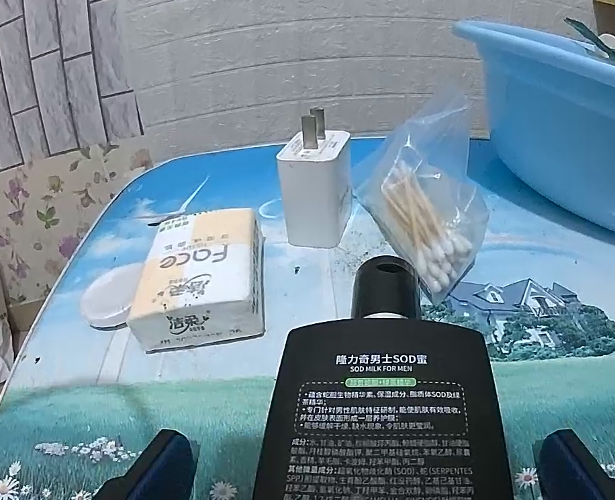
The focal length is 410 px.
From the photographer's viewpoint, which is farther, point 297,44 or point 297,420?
point 297,44

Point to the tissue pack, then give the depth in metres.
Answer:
(201, 289), 0.141 metres

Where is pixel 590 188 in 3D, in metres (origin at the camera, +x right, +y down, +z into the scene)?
(0.142, -0.038, 0.174)

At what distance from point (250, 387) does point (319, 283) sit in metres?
0.06

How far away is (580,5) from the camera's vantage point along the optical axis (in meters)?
0.59

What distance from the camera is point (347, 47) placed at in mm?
667

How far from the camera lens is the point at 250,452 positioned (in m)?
0.11

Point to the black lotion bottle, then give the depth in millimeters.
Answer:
[381, 472], 79 millimeters

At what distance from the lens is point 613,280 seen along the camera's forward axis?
0.16 metres

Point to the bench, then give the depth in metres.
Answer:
(201, 377), 0.136 metres

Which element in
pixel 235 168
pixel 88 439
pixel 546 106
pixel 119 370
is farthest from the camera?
pixel 235 168

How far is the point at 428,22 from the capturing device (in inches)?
25.17

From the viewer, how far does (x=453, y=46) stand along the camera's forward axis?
0.67m

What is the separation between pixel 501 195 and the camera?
22.5cm

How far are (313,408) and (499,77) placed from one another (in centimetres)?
19.9

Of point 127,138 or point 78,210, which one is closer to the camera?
point 127,138

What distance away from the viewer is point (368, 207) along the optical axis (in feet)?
0.68

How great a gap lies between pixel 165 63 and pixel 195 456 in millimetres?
709

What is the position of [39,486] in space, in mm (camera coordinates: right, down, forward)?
(-96, 74, 102)

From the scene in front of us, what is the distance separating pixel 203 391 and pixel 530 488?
109 mm
